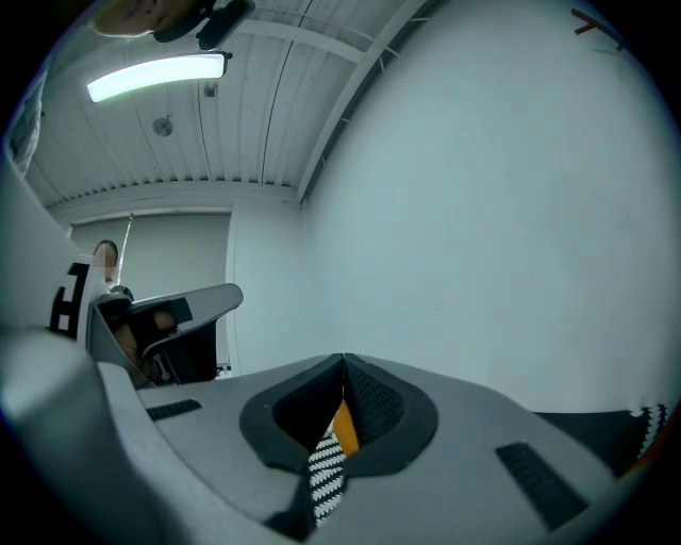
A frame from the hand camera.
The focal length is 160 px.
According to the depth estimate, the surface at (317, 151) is 159 cm from the camera.
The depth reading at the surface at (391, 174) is 85 cm.
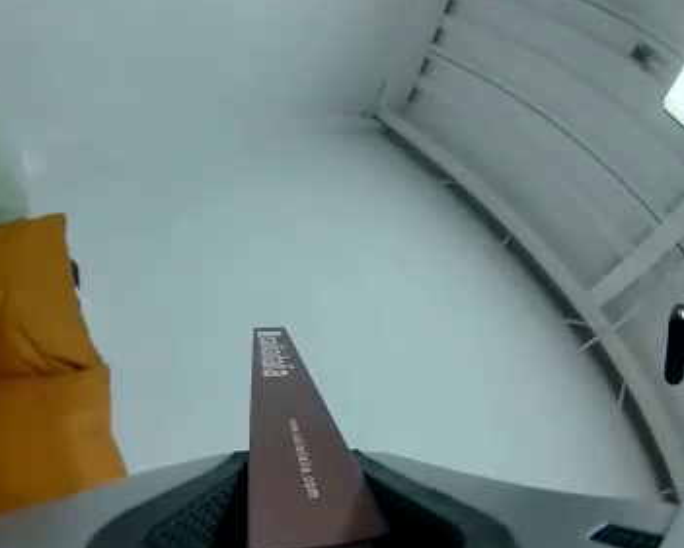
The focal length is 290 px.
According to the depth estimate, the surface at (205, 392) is 70 cm from the camera.
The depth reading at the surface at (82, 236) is 85 cm.
